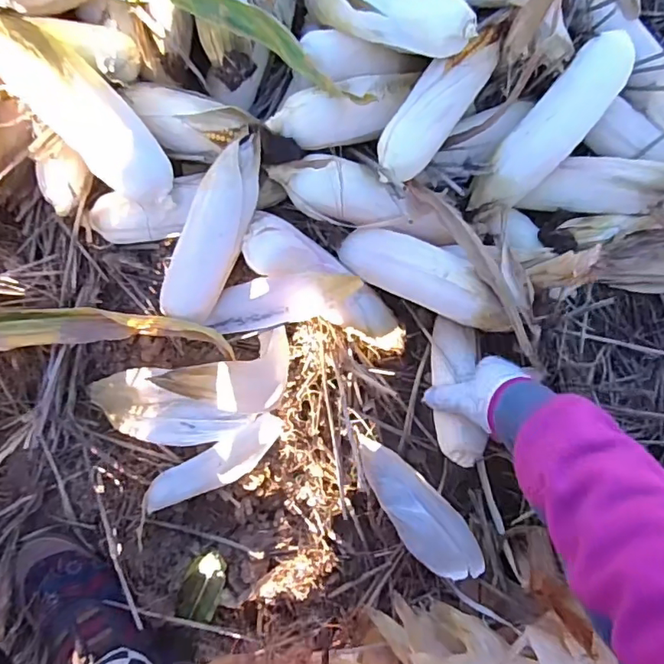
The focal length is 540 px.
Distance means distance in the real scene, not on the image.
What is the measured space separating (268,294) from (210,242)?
8.6 cm

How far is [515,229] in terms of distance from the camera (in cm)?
61.7

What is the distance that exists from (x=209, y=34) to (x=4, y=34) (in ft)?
0.61

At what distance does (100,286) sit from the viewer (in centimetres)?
61.0

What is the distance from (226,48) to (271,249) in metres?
0.21

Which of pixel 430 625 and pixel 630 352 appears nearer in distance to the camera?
pixel 430 625

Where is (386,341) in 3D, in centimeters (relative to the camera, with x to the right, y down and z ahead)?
(6.2, 1.1, 62.2)

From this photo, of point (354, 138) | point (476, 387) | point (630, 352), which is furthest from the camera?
point (630, 352)

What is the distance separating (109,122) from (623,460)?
0.53 m

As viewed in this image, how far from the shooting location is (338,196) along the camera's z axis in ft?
1.86

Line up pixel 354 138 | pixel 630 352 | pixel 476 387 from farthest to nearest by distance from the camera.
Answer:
1. pixel 630 352
2. pixel 354 138
3. pixel 476 387

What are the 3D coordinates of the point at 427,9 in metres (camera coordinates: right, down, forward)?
(0.093, -0.315, 0.532)

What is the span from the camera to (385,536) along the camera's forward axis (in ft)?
2.05

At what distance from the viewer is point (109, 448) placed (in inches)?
24.08

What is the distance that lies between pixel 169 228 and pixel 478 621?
1.723 ft

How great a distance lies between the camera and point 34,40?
498mm

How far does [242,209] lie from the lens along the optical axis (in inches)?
21.35

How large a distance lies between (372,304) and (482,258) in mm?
132

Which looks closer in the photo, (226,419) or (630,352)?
(226,419)

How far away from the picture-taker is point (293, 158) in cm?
55.1

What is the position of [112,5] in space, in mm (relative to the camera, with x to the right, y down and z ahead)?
(-233, -346, 577)

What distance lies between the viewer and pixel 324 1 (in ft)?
1.79
